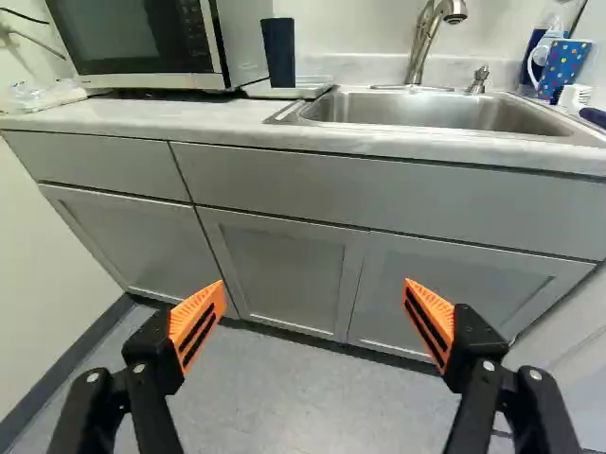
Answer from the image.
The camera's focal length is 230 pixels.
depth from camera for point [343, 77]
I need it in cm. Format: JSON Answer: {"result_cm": 81.0}
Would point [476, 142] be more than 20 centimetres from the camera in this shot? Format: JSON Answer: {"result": true}
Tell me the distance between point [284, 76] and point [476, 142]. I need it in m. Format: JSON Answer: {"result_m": 0.527}
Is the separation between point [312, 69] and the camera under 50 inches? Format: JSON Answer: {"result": true}
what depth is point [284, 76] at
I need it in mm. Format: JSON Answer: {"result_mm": 627}
